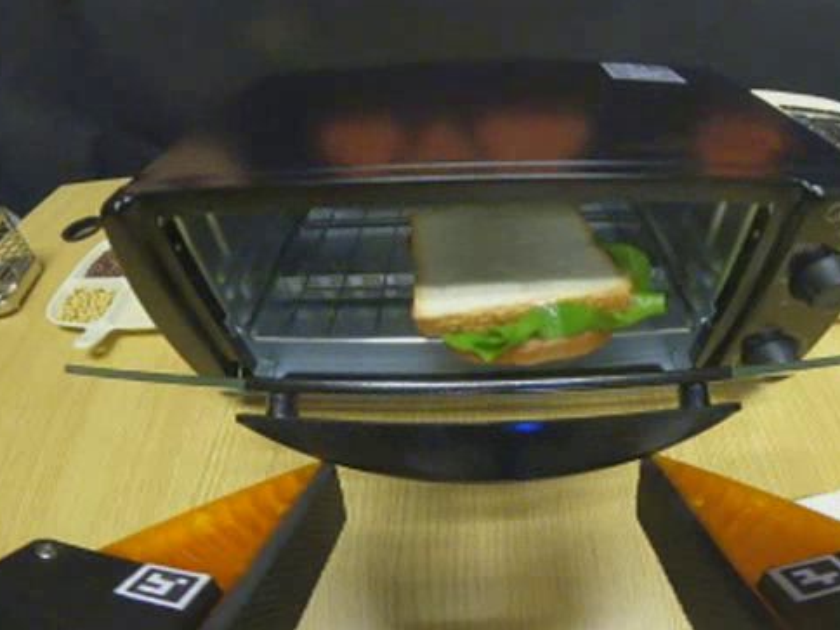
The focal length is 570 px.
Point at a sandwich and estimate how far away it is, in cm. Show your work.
Pixel: (523, 288)
Edge pixels: (415, 285), (651, 285)
Span in the image = 651 - 415 = 236 px
Real span ~ 12.2 cm
Depth = focal length * real span / span in the image = 570 * 12.2 / 236 = 29.5 cm
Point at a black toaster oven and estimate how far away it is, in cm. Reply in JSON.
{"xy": [308, 250], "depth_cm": 40.5}
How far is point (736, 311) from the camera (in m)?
0.271
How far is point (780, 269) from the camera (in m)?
0.238
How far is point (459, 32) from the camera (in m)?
0.565
